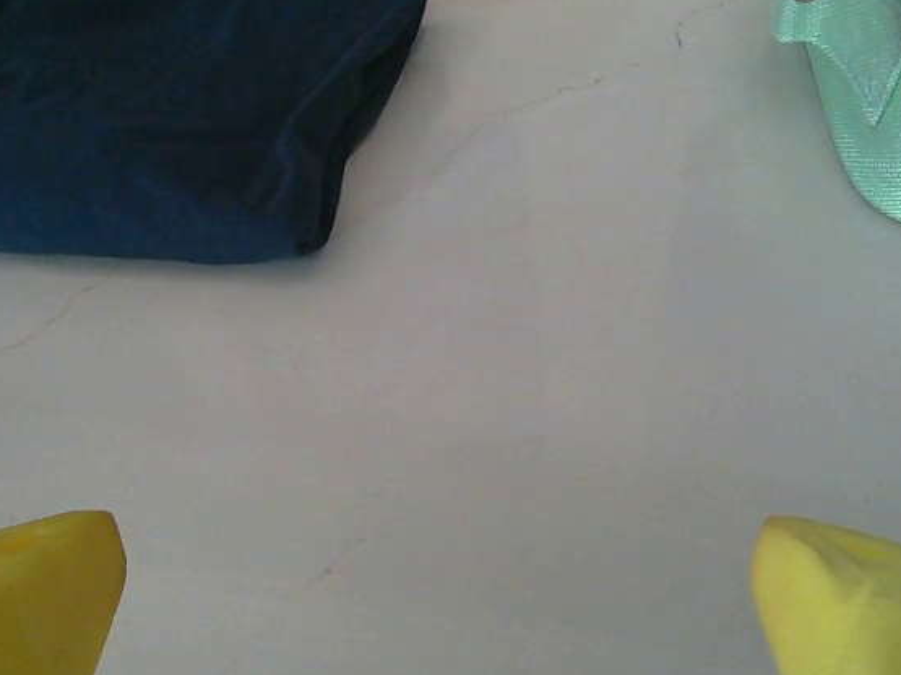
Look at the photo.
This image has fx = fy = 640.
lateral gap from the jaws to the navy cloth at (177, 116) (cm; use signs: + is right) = -12.2
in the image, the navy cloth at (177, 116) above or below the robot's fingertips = above
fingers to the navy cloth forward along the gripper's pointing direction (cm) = 24.1
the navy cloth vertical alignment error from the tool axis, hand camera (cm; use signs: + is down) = -2.3
